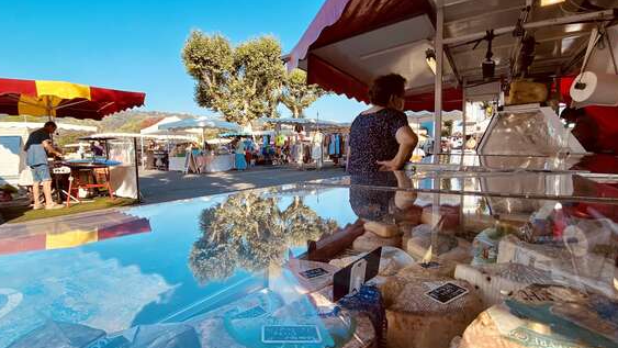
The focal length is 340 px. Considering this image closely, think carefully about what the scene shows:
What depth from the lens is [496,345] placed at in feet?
1.72

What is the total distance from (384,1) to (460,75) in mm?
3275

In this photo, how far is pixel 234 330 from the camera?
568 millimetres

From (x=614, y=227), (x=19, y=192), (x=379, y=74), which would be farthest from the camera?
(x=19, y=192)

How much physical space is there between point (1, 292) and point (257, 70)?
76.9 feet

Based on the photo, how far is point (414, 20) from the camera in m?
3.36

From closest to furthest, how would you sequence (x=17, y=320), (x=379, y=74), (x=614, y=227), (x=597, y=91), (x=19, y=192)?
1. (x=17, y=320)
2. (x=614, y=227)
3. (x=597, y=91)
4. (x=379, y=74)
5. (x=19, y=192)

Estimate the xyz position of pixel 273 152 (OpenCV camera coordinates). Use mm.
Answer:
(-2028, -1254, 19295)

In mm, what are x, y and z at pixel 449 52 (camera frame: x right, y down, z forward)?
(1697, -1476, 4165)

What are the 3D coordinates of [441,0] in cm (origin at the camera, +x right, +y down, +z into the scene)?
(118, -155, 307)

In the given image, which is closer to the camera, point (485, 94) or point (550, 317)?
point (550, 317)

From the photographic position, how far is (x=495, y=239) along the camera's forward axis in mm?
1132

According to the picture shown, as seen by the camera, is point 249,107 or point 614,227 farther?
point 249,107

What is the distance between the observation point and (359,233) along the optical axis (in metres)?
1.15

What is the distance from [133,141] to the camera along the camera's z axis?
6.41 metres

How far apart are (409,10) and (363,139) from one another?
5.26 ft

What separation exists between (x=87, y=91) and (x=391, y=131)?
18.4 ft

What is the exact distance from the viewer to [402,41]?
3.90 m

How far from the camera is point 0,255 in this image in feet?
2.40

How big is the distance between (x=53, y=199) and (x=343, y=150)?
12630 millimetres

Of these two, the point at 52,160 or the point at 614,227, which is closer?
the point at 614,227

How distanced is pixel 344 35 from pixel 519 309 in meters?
3.14

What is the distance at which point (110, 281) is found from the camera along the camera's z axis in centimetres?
69
